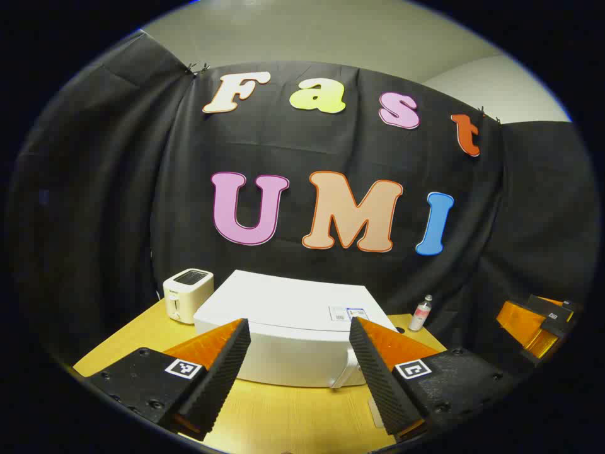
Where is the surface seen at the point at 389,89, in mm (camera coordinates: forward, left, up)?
(688, -420, 762)

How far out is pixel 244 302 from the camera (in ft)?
1.235

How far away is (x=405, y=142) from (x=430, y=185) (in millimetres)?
226

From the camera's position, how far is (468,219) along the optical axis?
2.131ft

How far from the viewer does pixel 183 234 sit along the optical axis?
2.403 ft

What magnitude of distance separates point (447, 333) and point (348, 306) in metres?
0.822

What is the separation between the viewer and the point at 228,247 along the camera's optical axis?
29.33 inches

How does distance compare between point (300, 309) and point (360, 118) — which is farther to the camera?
point (360, 118)

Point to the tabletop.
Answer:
[288,416]

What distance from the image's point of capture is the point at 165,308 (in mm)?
574

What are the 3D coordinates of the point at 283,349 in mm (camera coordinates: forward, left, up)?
(286, 33, -240)

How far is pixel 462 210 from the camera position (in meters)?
0.660

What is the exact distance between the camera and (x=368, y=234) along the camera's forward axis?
2.302ft

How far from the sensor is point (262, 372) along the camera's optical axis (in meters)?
0.298

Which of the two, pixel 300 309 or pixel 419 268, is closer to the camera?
pixel 300 309

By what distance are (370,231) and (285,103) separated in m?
0.688

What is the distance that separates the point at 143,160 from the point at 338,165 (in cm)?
81.9

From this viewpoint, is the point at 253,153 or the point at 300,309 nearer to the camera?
the point at 300,309
